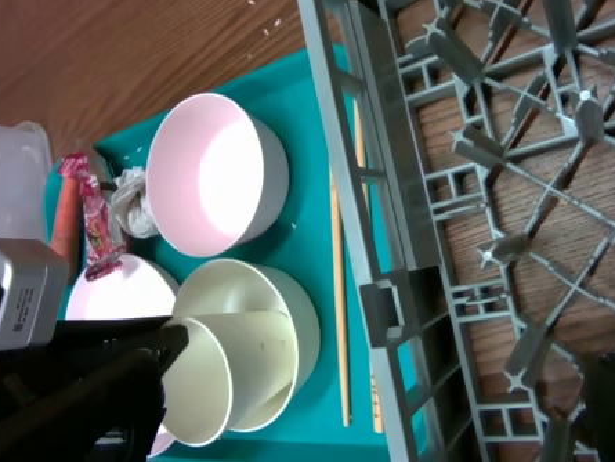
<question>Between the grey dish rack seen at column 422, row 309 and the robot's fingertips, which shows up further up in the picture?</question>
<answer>the grey dish rack seen at column 422, row 309</answer>
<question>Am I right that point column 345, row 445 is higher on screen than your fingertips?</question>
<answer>no</answer>
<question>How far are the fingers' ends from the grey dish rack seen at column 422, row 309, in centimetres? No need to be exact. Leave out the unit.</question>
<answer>16</answer>
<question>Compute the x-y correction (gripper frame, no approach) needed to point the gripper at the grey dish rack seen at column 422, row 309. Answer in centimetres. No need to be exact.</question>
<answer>right 3 / down 8</answer>
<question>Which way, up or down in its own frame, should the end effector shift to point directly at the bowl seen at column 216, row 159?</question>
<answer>down</answer>
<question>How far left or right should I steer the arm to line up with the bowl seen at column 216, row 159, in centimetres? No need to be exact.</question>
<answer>left 13</answer>
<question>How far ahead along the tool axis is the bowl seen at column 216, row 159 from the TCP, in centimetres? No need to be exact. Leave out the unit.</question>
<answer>28</answer>
